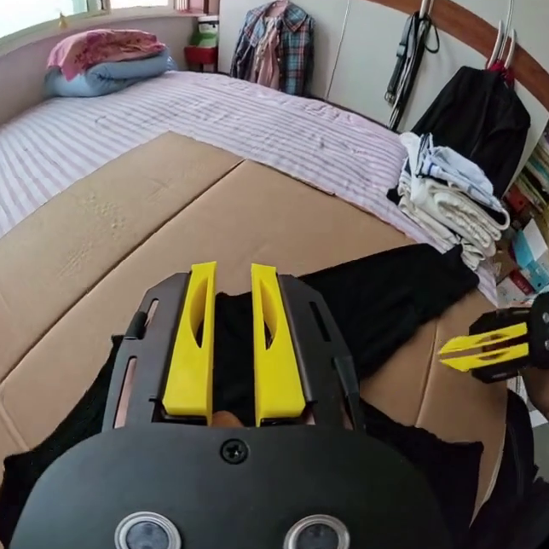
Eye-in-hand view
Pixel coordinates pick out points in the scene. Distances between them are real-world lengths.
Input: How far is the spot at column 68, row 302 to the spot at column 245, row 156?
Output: They're about 23.5 in apart.
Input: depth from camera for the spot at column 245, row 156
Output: Around 25.9 in.
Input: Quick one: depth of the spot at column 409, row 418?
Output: Roughly 13.5 in from the viewpoint.
